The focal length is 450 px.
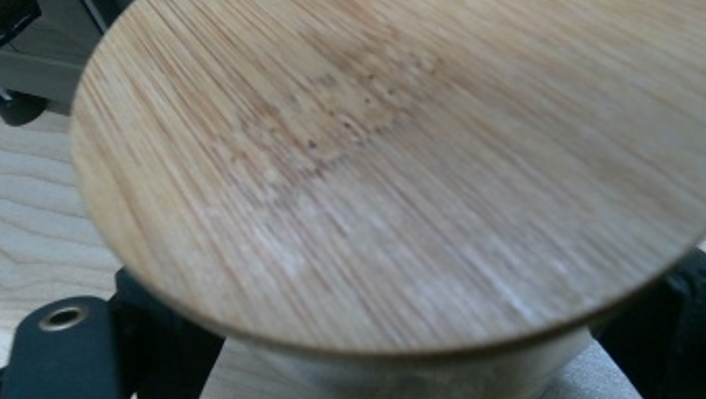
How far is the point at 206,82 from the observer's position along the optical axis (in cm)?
4.6

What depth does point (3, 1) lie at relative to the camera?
0.115 meters

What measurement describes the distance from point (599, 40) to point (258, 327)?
4.1cm

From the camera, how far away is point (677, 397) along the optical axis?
0.067 metres

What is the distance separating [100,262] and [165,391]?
0.087 meters

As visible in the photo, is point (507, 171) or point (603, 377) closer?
point (507, 171)

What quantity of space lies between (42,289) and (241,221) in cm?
13.9

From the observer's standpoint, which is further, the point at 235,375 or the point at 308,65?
the point at 235,375

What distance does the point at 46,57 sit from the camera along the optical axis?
0.129 m

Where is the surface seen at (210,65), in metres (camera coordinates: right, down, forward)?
(-0.015, -0.014, 0.048)

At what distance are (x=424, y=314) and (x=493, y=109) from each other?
21mm

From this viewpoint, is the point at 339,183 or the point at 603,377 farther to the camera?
the point at 603,377

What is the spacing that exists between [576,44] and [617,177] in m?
0.016

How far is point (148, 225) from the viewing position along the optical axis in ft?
0.110

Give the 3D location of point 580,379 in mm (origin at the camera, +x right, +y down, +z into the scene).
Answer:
(54, 42, 105)

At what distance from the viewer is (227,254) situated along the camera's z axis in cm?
3.3

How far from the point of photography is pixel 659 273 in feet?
0.090

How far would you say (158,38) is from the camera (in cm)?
4.6

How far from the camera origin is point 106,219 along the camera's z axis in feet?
0.112

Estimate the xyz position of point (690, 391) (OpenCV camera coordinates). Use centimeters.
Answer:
(5.0, 2.9, 6.6)
